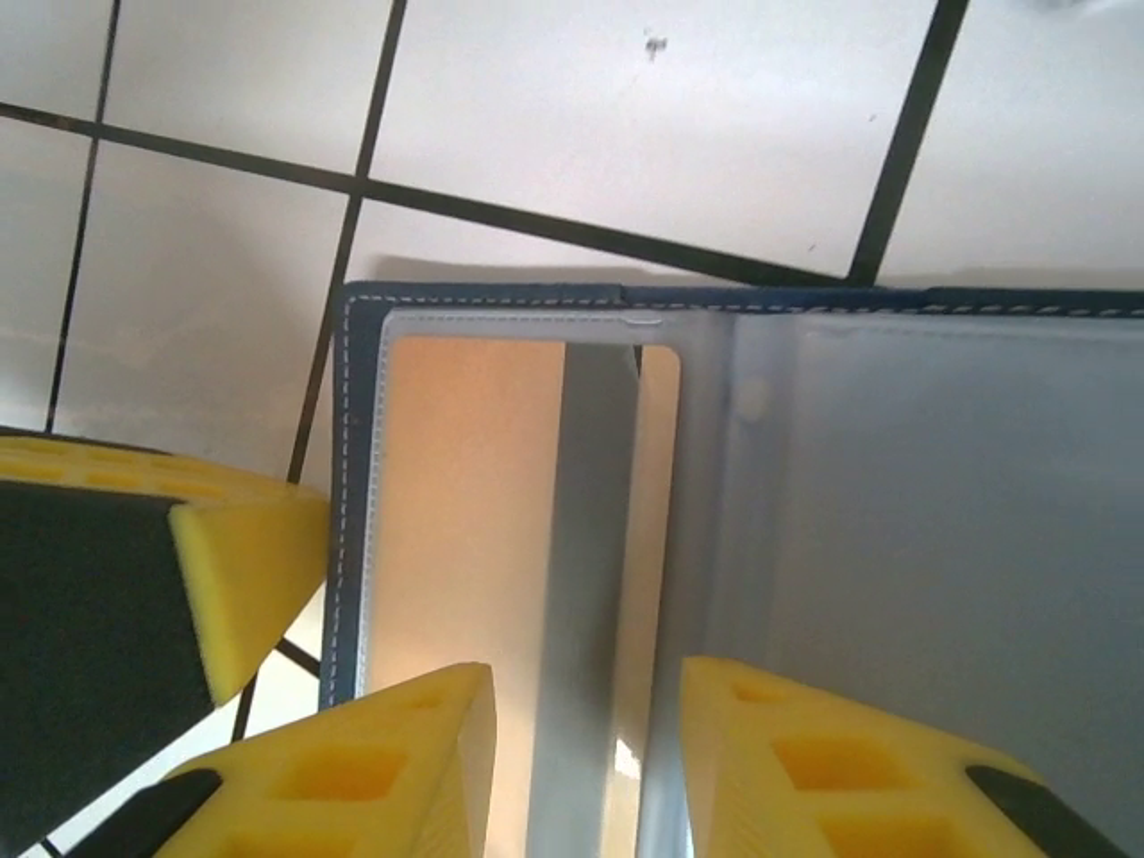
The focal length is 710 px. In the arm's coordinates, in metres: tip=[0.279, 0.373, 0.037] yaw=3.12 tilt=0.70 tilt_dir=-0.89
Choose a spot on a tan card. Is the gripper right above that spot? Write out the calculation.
Tan card: at (467, 503)
Spot straight below the gripper: (644, 662)
Error right in the picture ≈ -0.032 m
Error up in the picture ≈ 0.025 m
Picture right, in the arm's axes = (cos(yaw), sin(yaw)) = (cos(3.12), sin(3.12)) = (-1.000, 0.022)
Picture up, in the arm's axes = (-sin(yaw), cos(yaw)) = (-0.022, -1.000)
Move = error right × picture right + error up × picture up = -0.032 × (-1.000, 0.022) + 0.025 × (-0.022, -1.000) = (0.031, -0.026) m
Target = tip + move = (0.279, 0.373) + (0.031, -0.026) = (0.310, 0.347) m
Distance to move = √(0.031² + (-0.026)²) = 0.040 m
Lined up (within 0.02 m)? 0.040 ≥ 0.02, so no
